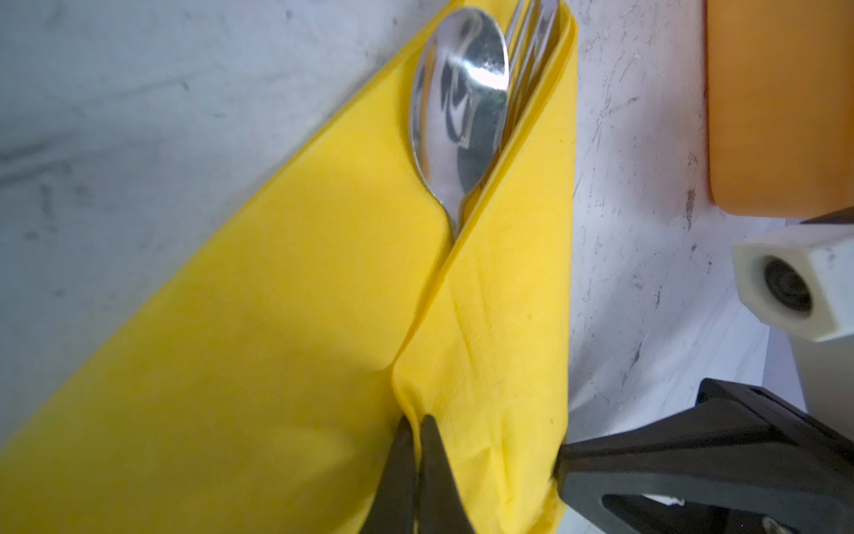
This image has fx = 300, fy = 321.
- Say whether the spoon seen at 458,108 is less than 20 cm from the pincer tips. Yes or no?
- Yes.
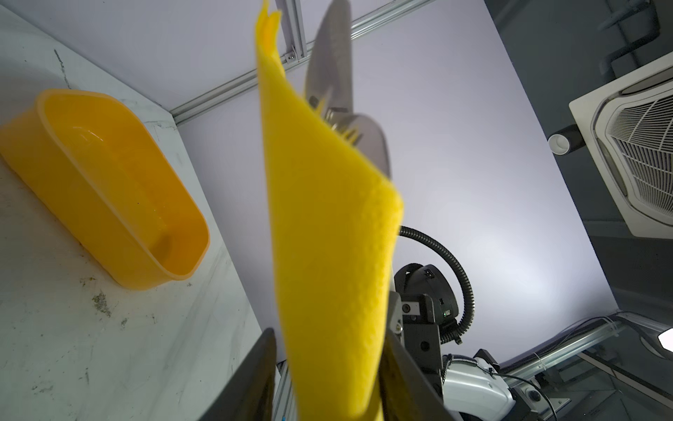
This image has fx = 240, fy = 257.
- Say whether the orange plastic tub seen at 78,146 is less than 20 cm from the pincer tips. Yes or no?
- No.
